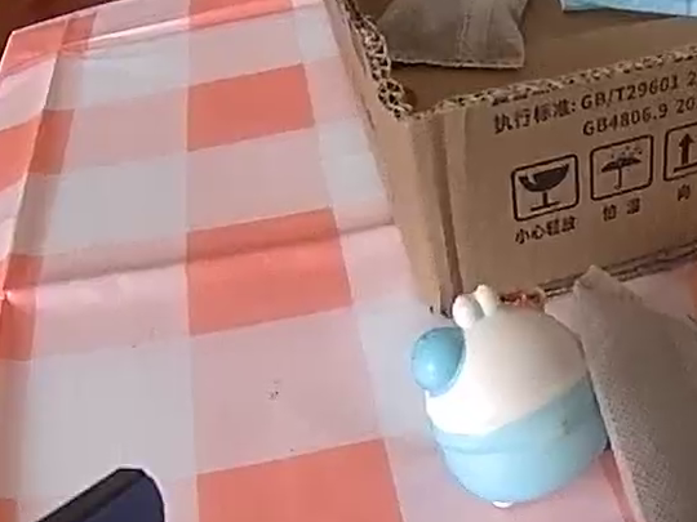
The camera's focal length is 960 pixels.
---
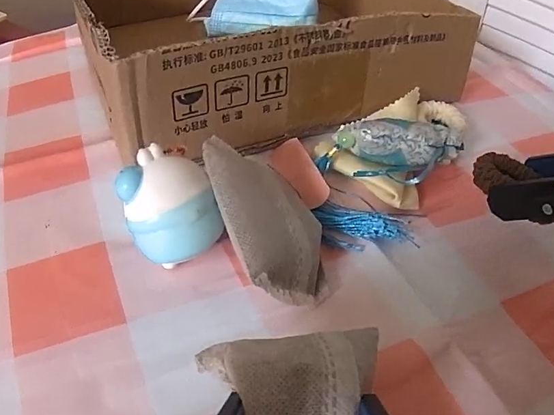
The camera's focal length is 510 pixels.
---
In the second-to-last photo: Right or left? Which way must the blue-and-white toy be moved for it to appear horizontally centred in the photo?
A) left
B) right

A) left

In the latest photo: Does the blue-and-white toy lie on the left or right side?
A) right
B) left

B) left

